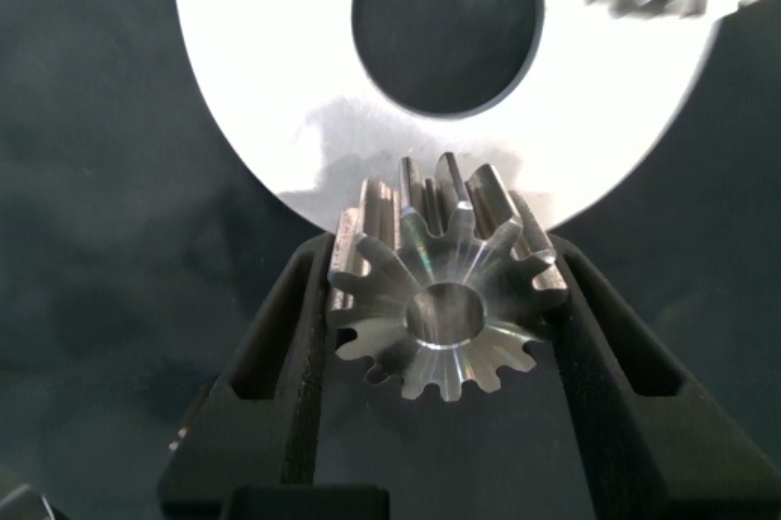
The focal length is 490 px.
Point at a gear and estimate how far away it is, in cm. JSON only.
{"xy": [447, 279], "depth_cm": 9.9}
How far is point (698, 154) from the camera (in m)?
0.145
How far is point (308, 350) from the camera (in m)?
0.086
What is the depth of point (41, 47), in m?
0.133
